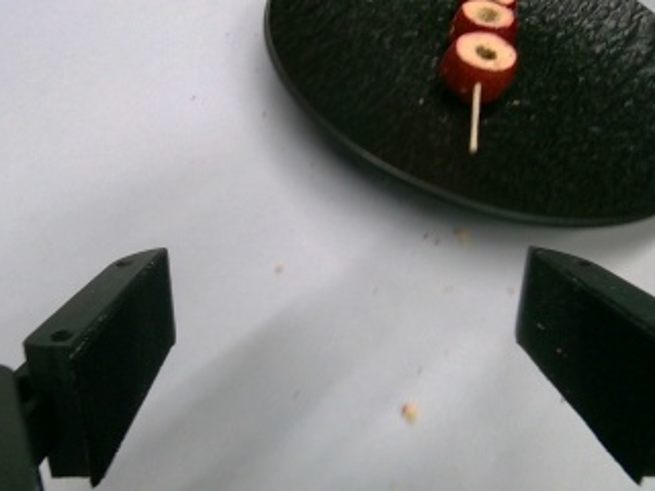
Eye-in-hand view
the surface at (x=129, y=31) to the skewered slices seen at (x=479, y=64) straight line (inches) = 6.5
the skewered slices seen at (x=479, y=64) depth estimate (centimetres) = 18.7
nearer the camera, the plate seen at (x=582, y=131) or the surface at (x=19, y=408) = surface at (x=19, y=408)
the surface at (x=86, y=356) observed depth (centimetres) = 6.1
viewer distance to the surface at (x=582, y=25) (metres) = 0.244
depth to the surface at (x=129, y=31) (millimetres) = 210
